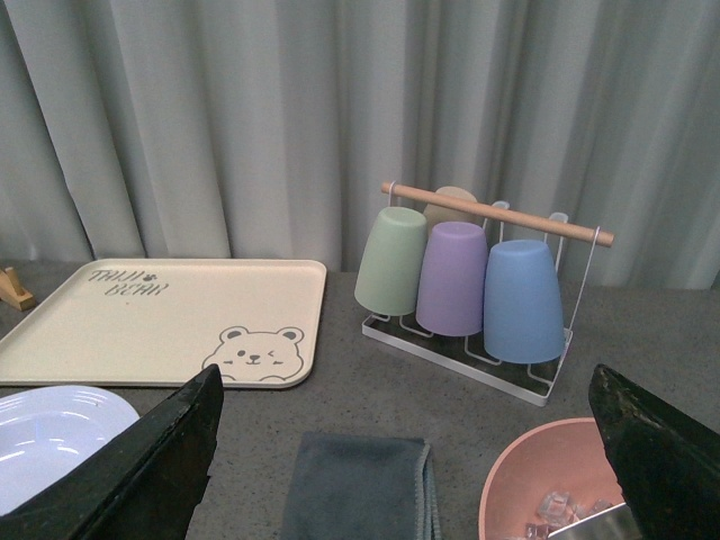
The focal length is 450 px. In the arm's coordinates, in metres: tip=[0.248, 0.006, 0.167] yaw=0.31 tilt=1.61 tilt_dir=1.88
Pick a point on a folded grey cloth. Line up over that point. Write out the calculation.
Folded grey cloth: pixel (360, 491)
Going straight down, the gripper lands: below the image
Offset right in the image ~ -0.013 m
Offset up in the image ~ 0.167 m
Image right, in the arm's axes = (cos(yaw), sin(yaw)) = (cos(0.31), sin(0.31)) = (0.952, 0.305)
Image up, in the arm's axes = (-sin(yaw), cos(yaw)) = (-0.305, 0.952)
Move = offset right * image right + offset up * image up = -0.013 * (0.952, 0.305) + 0.167 * (-0.305, 0.952) = (-0.063, 0.155) m
New position = tip + move = (0.248, 0.006) + (-0.063, 0.155) = (0.185, 0.161) m
Length of the move = sqrt((-0.063)**2 + 0.155**2) = 0.167 m
Lined up to begin with (within 0.02 m)? 0.167 >= 0.02, so no
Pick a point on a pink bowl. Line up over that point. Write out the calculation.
Pink bowl: pixel (529, 478)
Going straight down, the gripper lands: below the image
Offset right in the image ~ 0.108 m
Offset up in the image ~ 0.133 m
Image right, in the arm's axes = (cos(yaw), sin(yaw)) = (cos(0.31), sin(0.31)) = (0.952, 0.305)
Image up, in the arm's axes = (-sin(yaw), cos(yaw)) = (-0.305, 0.952)
Move = offset right * image right + offset up * image up = 0.108 * (0.952, 0.305) + 0.133 * (-0.305, 0.952) = (0.062, 0.160) m
New position = tip + move = (0.248, 0.006) + (0.062, 0.160) = (0.310, 0.166) m
Length of the move = sqrt(0.062**2 + 0.160**2) = 0.172 m
Lined up to begin with (within 0.02 m)? 0.172 >= 0.02, so no
